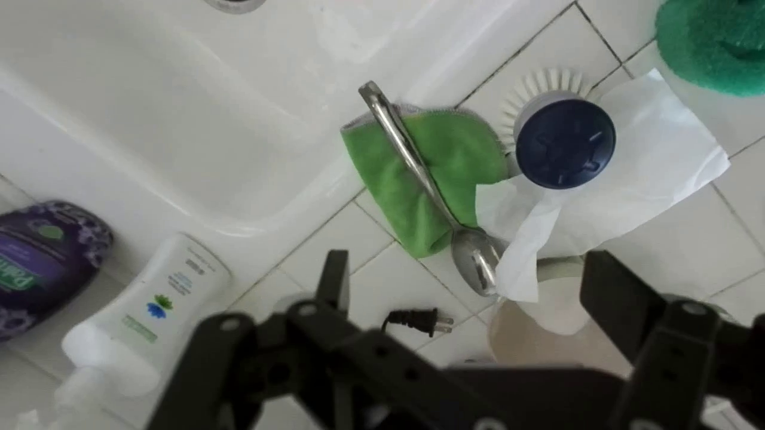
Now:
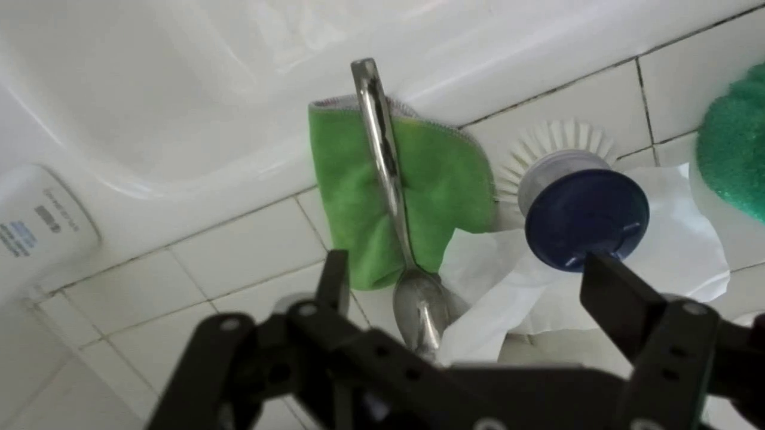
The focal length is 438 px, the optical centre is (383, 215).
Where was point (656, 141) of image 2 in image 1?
[623, 59]
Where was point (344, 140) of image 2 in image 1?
[372, 145]
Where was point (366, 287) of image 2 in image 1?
[426, 253]
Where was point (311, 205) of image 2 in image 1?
[367, 203]
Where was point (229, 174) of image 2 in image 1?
[303, 199]
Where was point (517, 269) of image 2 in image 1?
[541, 202]
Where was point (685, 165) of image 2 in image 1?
[653, 70]
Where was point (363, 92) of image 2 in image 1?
[375, 105]
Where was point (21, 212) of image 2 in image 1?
[178, 266]
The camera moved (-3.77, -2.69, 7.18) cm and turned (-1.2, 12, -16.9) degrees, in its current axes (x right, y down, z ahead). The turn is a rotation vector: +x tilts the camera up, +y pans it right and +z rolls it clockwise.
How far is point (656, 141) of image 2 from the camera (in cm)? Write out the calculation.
In image 1: (623, 59)
Lens distortion: small
With the camera's turn undone = (623, 59) rotated by (1.2, -12, 16.9) degrees = (549, 121)
Disparity in x = 549 − 656 = -107 px
Pixels from centre = 549 − 383 = 166 px
Depth = (focal length × move right − pixels from centre × move ahead) ÷ disparity = (438 × (-3.77) − 166 × 7.18) ÷ (-107) = (-1651.26 − 1191.88) ÷ (-107) = -2843.14 ÷ (-107) = 26.6 cm
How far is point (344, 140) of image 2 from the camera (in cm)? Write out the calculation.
In image 1: (372, 145)
Lens distortion: small
With the camera's turn undone = (372, 145) rotated by (1.2, -12, 16.9) degrees = (303, 120)
Disparity in x = 303 − 344 = -41 px
Pixels from centre = 303 − 383 = -80 px
Depth = (focal length × move right − pixels from centre × move ahead) ÷ disparity = (438 × (-3.77) − (-80) × 7.18) ÷ (-41) = (-1651.26 − (-574.4)) ÷ (-41) = -1076.86 ÷ (-41) = 26.3 cm
